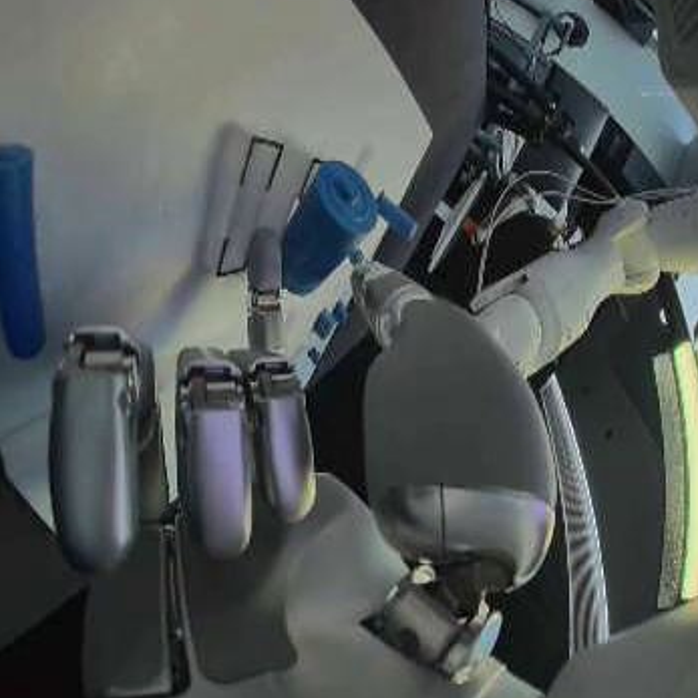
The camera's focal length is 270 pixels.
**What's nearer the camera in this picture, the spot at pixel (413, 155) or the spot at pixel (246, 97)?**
The spot at pixel (246, 97).

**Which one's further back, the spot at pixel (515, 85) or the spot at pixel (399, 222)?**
The spot at pixel (515, 85).

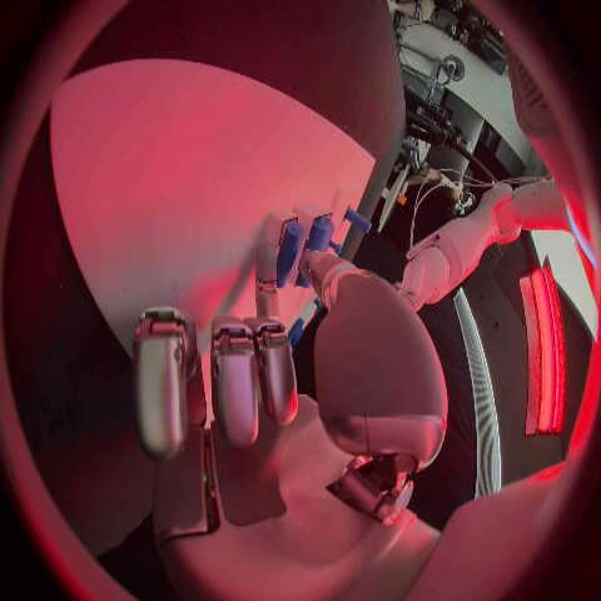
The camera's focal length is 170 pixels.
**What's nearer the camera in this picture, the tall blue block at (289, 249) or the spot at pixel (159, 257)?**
The spot at pixel (159, 257).

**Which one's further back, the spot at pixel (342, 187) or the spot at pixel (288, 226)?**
The spot at pixel (342, 187).

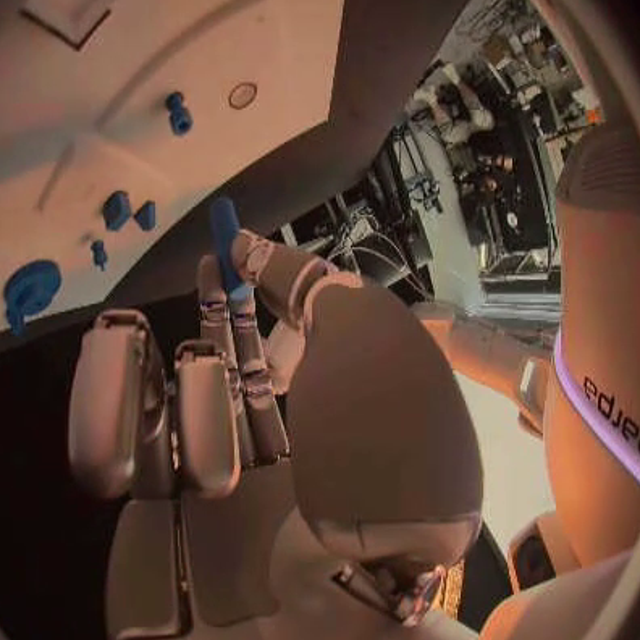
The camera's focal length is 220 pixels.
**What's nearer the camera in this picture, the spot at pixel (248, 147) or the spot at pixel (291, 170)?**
The spot at pixel (248, 147).

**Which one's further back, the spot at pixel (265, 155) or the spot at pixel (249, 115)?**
The spot at pixel (265, 155).

